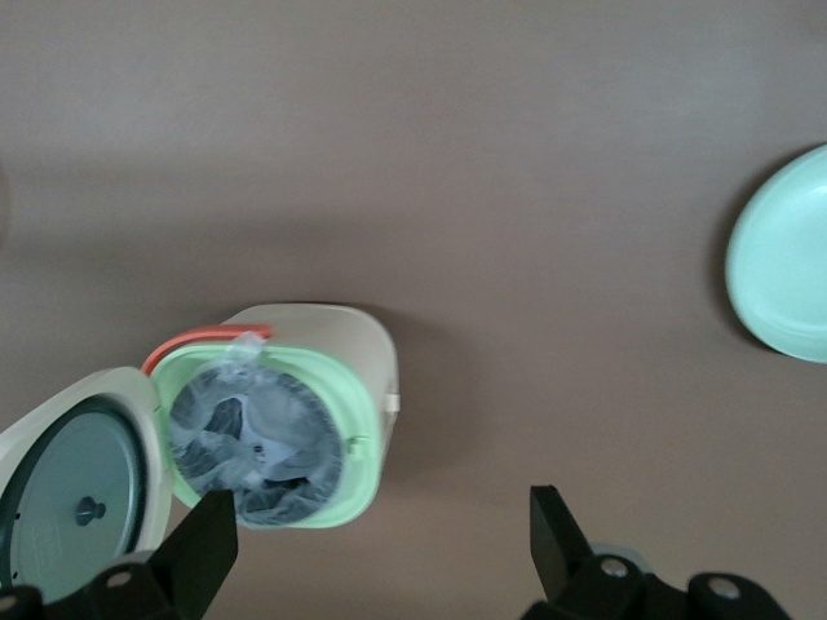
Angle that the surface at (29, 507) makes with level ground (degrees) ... 84°
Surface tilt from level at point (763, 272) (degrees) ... 8°
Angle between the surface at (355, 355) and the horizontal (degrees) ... 85°
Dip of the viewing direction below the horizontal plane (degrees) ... 72°
